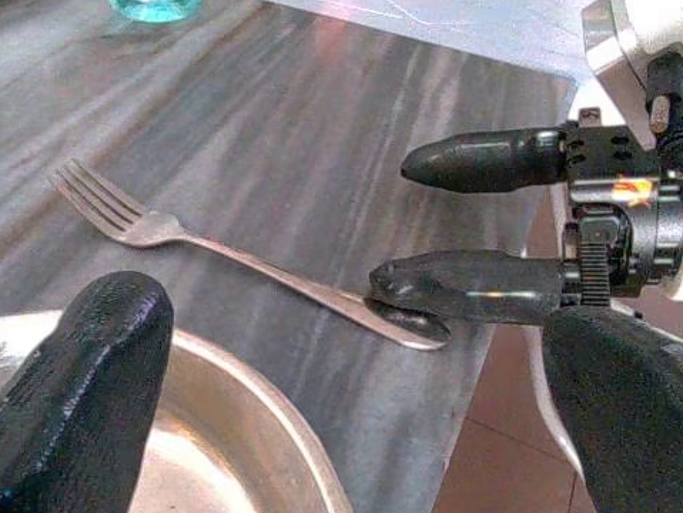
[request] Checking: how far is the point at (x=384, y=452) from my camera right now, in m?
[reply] 0.182
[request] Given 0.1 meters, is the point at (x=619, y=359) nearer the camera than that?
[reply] yes
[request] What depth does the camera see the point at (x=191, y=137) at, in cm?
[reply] 30.3
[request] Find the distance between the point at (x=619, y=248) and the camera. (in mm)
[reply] 192
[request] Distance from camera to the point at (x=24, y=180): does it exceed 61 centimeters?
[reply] no
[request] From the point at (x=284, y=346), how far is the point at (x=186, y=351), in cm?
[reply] 5.2
